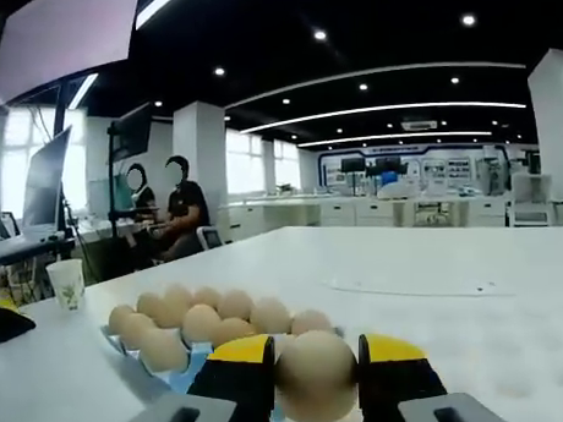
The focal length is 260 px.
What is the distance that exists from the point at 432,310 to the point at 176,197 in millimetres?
2170

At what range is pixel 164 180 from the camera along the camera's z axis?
4.91 meters

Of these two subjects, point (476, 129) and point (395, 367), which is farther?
point (476, 129)

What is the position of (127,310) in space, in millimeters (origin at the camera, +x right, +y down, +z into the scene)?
(-174, 106, 235)

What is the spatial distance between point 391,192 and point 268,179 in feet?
12.06

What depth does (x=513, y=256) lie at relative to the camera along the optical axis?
38.9 centimetres

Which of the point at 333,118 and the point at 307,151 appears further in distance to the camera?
the point at 307,151

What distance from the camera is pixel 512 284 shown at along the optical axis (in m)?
0.28

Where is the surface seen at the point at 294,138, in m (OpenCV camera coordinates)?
(0.277, -1.695, 5.906)

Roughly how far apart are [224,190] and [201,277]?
14.448 feet

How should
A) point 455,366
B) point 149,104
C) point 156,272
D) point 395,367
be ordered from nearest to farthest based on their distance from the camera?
point 395,367 → point 455,366 → point 156,272 → point 149,104

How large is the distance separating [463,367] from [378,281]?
283mm

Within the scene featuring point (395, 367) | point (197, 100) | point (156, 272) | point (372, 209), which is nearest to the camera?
point (395, 367)

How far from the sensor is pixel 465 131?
15.376ft

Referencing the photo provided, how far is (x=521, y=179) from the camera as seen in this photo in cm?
177.2

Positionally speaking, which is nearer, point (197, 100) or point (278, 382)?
point (278, 382)

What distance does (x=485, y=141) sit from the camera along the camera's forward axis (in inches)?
182.67

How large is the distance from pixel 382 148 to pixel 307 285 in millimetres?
5765

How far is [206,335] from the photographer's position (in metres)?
0.20

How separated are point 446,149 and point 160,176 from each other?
21.101 feet

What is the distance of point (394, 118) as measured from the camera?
5125mm

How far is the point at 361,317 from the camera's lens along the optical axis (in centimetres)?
29.5

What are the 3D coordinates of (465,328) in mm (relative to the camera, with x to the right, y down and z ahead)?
(166, 109, 174)
